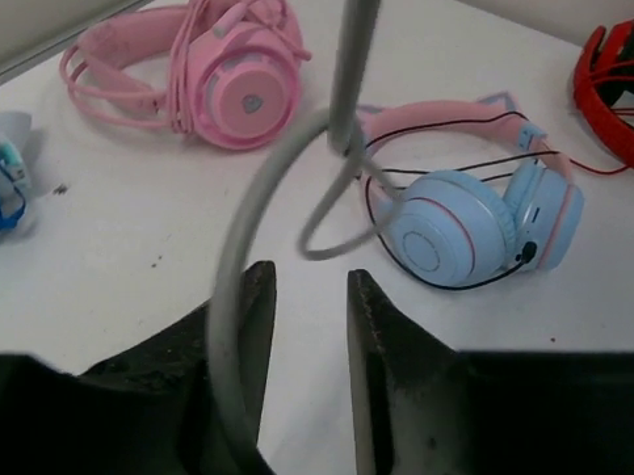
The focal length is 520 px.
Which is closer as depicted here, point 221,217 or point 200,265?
point 200,265

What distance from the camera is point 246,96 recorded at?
1.335 ft

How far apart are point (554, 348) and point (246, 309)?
0.32 m

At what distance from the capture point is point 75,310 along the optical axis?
1.152 feet

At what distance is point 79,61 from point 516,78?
0.46 meters

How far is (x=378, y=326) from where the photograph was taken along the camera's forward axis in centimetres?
9.8

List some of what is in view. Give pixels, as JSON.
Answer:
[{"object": "thin grey cable", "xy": [362, 34]}]

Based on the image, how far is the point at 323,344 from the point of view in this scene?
35.2cm

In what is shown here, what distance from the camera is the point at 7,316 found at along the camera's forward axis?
0.34 m

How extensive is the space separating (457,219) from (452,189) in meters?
0.02

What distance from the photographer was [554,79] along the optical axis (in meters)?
0.58

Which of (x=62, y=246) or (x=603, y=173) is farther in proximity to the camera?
(x=603, y=173)

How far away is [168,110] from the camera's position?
40.6cm

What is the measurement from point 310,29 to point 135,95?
0.27 m

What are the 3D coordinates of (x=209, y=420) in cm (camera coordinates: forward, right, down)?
(7.6, -1.6, 2.7)

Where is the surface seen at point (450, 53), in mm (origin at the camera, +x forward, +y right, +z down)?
(590, 156, -215)

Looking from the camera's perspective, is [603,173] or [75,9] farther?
[75,9]

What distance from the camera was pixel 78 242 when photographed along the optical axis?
1.264ft
